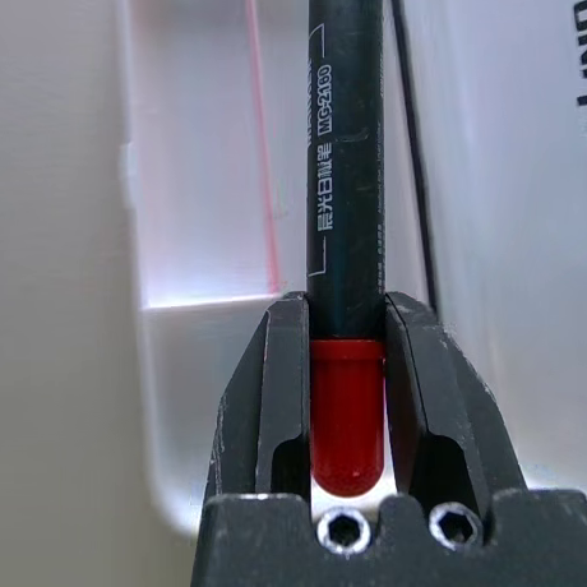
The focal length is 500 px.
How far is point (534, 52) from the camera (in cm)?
12.2
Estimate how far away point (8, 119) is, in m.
0.153
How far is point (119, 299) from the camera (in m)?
0.150
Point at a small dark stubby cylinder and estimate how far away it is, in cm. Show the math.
Pixel: (346, 172)
Endpoints: (308, 156), (383, 156)
Apparent span = 383 - 308 = 75 px
Actual span ~ 1.7 cm
Depth = focal length * actual span / apparent span = 500 * 1.7 / 75 = 11.3 cm
